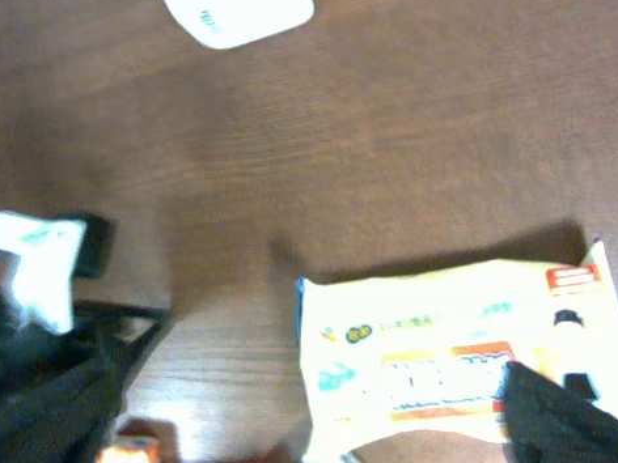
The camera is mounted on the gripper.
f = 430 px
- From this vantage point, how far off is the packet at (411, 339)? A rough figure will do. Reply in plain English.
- 12 inches or so.
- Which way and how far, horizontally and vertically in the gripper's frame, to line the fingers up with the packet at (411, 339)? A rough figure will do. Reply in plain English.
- The gripper should go 3 inches to the right and 5 inches down.
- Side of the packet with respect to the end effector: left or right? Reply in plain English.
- Easy: right.
